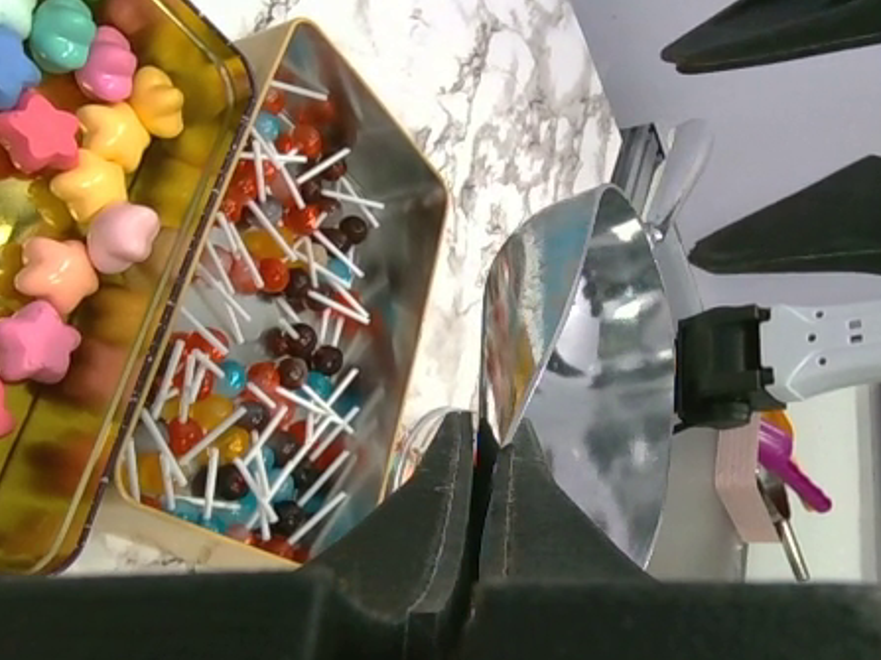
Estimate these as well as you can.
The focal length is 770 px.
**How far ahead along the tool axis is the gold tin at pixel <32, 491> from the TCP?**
Roughly 2.0 centimeters

